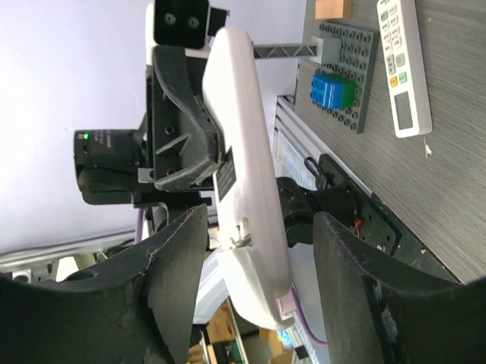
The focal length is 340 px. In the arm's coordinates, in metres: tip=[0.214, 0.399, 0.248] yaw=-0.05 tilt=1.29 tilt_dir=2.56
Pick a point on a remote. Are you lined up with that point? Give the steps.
Remote: pixel (243, 169)
Where the gripper would land if lowered straight down: (258, 216)
Gap right in the picture ≈ -0.005 m
Gap up in the picture ≈ 0.021 m
Picture right, in the arm's axes = (cos(yaw), sin(yaw)) = (cos(-0.05), sin(-0.05)) = (0.999, -0.050)
Picture up, in the arm's axes = (-sin(yaw), cos(yaw)) = (0.050, 0.999)
Move = gap right × picture right + gap up × picture up = -0.005 × (0.999, -0.050) + 0.021 × (0.050, 0.999) = (-0.004, 0.021) m
Goal = tip + move = (0.214, 0.399) + (-0.004, 0.021) = (0.210, 0.420) m
Length of the move = √((-0.004)² + 0.021²) = 0.021 m
Lined up (within 0.02 m)? 0.021 ≥ 0.02, so no
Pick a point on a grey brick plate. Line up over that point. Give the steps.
Grey brick plate: pixel (359, 75)
Where the gripper would land if lowered straight down: (258, 216)
Gap right in the picture ≈ -0.253 m, after correcting for the viewing angle (in raw pixels, the point is right of the landing spot)
Gap up in the picture ≈ 0.037 m
Picture right, in the arm's axes = (cos(yaw), sin(yaw)) = (cos(-0.05), sin(-0.05)) = (0.999, -0.050)
Picture up, in the arm's axes = (-sin(yaw), cos(yaw)) = (0.050, 0.999)
Move = gap right × picture right + gap up × picture up = -0.253 × (0.999, -0.050) + 0.037 × (0.050, 0.999) = (-0.251, 0.050) m
Goal = tip + move = (0.214, 0.399) + (-0.251, 0.050) = (-0.037, 0.449) m
Length of the move = √((-0.251)² + 0.050²) = 0.256 m
Lined up to begin with (within 0.02 m)? 0.256 ≥ 0.02, so no
